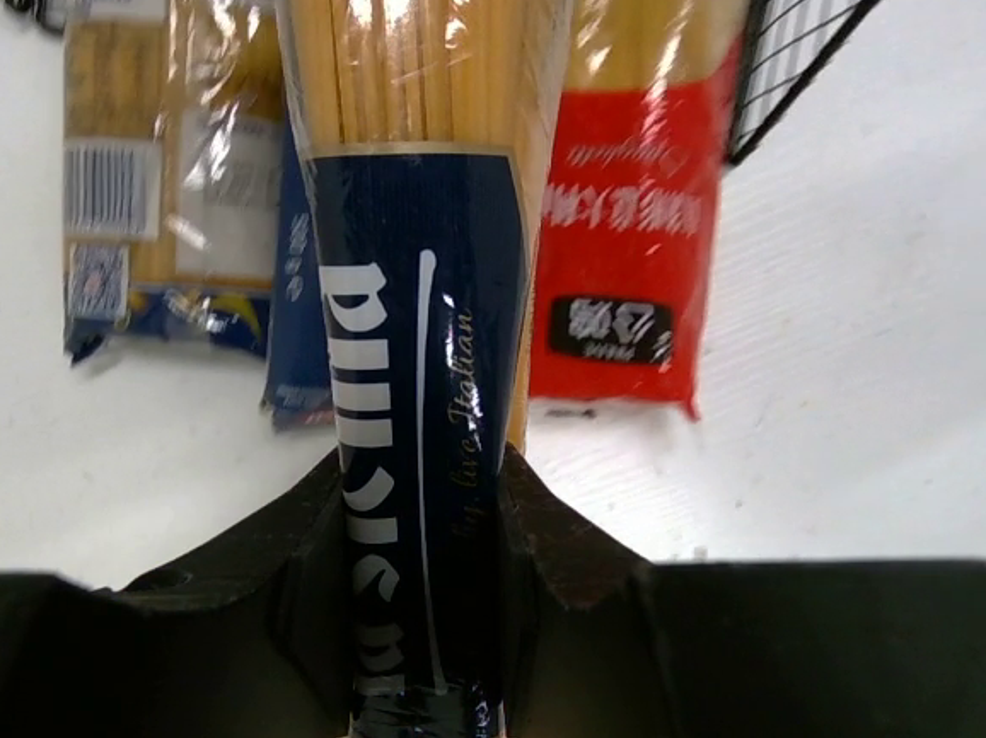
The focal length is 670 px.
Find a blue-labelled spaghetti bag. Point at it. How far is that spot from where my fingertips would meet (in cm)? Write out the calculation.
Where the fingertips would meet: pixel (427, 452), depth ≈ 14.9 cm
Blue-labelled spaghetti bag: pixel (299, 374), depth ≈ 19.2 cm
Ahead = object depth - fingertip depth = 19.2 - 14.9 = 4.3 cm
Right of the fingertips ≈ -3.8 cm
Down from the fingertips ≈ -1.8 cm
Total distance = sqrt(ahead^2 + right^2 + down^2) = sqrt(4.3^2 + (-3.8)^2 + (-1.8)^2) = 6.0 cm
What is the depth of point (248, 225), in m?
0.212
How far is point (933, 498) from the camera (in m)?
0.270
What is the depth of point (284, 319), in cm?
19.2
